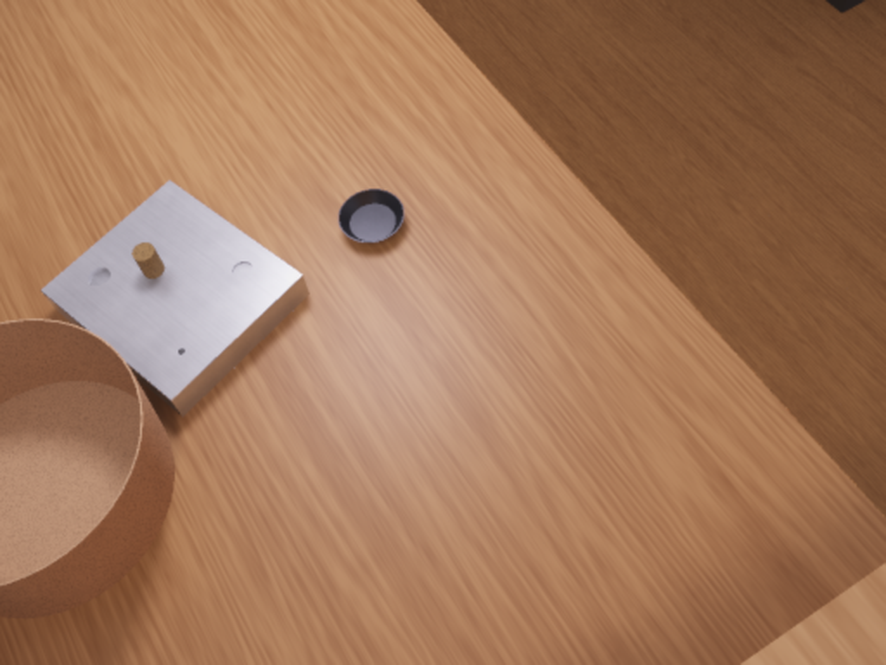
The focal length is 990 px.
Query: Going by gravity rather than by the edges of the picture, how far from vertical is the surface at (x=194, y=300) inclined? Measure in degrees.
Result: 90
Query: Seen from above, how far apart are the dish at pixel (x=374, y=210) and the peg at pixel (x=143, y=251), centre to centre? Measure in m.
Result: 0.196
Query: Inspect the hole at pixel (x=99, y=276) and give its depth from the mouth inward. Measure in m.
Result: 0.007
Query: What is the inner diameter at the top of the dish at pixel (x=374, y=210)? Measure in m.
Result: 0.058
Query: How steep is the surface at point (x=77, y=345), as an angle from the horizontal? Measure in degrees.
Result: 86
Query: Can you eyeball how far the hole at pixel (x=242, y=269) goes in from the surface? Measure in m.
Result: 0.003
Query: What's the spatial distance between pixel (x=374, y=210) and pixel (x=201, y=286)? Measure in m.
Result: 0.173
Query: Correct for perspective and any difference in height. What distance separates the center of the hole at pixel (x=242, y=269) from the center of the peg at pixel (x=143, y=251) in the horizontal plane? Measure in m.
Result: 0.079
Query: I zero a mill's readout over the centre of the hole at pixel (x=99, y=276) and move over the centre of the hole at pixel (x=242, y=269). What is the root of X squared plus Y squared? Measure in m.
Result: 0.127
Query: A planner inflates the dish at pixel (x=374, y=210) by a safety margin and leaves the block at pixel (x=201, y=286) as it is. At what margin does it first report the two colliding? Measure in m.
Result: 0.060
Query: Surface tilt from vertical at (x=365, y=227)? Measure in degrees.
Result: 89
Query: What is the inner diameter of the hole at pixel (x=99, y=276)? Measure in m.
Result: 0.020
